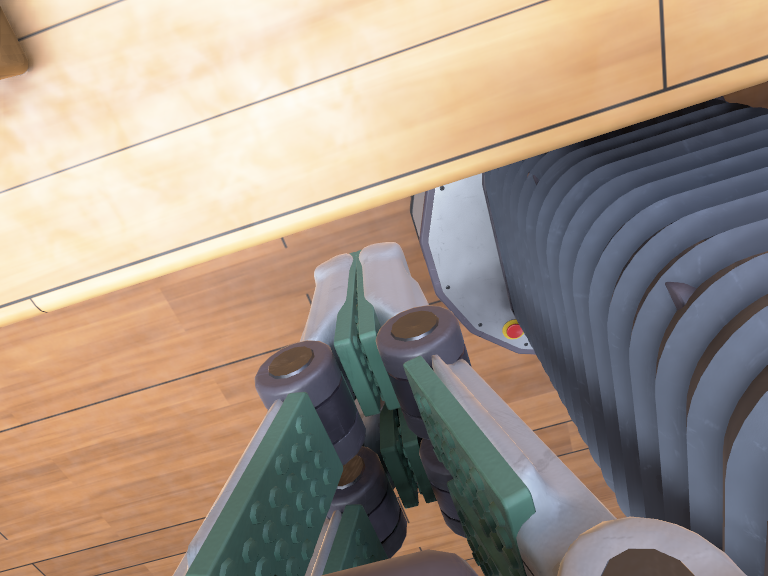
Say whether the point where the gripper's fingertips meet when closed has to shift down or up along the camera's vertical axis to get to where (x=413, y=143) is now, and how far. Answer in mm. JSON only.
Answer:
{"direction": "up", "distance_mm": 121}

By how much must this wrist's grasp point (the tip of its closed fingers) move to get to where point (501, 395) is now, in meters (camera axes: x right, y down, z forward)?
(0.334, 0.289, 1.281)

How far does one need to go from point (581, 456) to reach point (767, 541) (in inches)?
54.05

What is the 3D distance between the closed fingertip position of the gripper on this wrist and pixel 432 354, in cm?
5.0

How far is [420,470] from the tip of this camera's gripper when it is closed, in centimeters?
3.3

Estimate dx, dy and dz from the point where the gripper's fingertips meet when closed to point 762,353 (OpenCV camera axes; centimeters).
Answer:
(21.3, 1.9, 14.6)

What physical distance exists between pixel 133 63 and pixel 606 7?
31.0cm

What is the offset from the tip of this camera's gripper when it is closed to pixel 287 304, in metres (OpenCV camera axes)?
(-0.243, 0.024, 1.115)

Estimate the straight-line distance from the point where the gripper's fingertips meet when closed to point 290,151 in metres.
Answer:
0.257

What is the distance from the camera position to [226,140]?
0.349 meters

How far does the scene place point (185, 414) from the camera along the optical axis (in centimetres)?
139.6

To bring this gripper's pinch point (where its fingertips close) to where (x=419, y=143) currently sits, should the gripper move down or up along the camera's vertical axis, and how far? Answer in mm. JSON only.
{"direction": "up", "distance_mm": 121}

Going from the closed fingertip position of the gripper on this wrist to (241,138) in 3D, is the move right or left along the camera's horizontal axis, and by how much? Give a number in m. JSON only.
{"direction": "left", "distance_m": 0.101}

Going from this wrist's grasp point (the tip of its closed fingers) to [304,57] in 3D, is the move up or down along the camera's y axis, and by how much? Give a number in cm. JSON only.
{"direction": "up", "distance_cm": 17.0}

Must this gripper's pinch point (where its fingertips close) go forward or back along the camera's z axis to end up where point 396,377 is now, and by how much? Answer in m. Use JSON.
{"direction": "back", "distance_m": 0.043}

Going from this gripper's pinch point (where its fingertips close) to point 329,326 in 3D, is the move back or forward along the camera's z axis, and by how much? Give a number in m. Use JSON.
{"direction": "back", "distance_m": 0.029}

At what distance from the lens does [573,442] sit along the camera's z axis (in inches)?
59.58

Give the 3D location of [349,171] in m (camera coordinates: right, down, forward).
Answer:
(-0.025, -0.085, 0.363)

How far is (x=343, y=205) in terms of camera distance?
375 mm

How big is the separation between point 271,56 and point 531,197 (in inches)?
15.21
